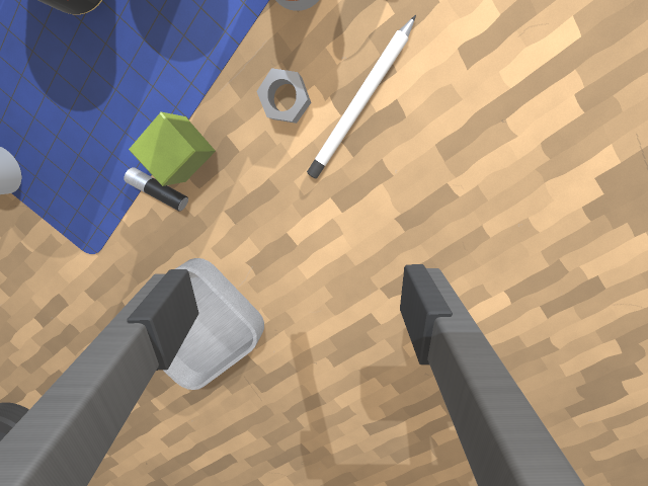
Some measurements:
The nut near (x=270, y=90) appears at a camera distance of 22.2 centimetres.
In the comparison between the tray near (x=215, y=328) and the battery near (x=156, y=188), the closer to the camera is the battery.
Looking through the camera, the pen near (x=361, y=98) is about 21.8 centimetres away.
From the camera's viewpoint, the farther of the block near (x=171, y=149) and the point at (x=85, y=220) is the point at (x=85, y=220).
Between the point at (x=615, y=233) and the point at (x=601, y=479), the one that comes first in depth is the point at (x=615, y=233).
The Euclidean distance from the pen near (x=361, y=98) to the tray near (x=215, y=328) measures 24.1 centimetres.
Measured point to point, the block near (x=171, y=149) and the nut near (x=270, y=90) are 8.3 centimetres apart.
